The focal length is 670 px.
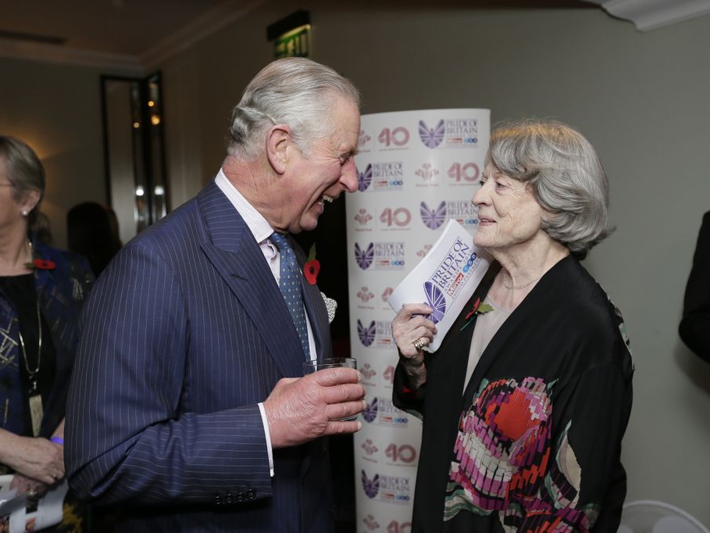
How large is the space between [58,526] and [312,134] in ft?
5.18

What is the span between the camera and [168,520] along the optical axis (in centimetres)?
138

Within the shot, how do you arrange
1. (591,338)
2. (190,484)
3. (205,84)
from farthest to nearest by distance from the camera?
(205,84) > (591,338) > (190,484)

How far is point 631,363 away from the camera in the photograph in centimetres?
154

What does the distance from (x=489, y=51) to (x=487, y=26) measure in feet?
0.50

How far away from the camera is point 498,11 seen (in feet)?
12.7

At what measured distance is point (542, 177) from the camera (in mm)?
1633

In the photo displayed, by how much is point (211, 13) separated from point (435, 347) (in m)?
5.72

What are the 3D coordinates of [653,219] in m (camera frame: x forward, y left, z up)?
(3.14, -1.40, 0.22)

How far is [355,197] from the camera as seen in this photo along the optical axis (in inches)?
118

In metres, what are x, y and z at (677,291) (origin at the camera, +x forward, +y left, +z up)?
(3.05, -1.48, -0.12)

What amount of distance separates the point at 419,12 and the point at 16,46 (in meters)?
5.18

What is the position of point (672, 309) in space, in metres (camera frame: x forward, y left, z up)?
(3.08, -1.46, -0.20)

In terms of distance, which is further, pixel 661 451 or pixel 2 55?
pixel 2 55

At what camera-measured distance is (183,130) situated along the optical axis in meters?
7.47

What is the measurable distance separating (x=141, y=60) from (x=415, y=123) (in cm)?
630

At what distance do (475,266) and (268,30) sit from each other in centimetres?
456

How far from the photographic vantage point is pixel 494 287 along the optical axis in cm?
185

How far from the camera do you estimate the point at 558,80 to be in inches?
139

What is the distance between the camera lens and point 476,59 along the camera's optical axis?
402 cm

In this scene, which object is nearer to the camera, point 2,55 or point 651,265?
point 651,265

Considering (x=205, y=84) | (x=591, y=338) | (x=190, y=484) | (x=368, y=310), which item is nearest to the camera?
(x=190, y=484)

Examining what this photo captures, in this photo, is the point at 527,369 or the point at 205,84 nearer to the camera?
the point at 527,369
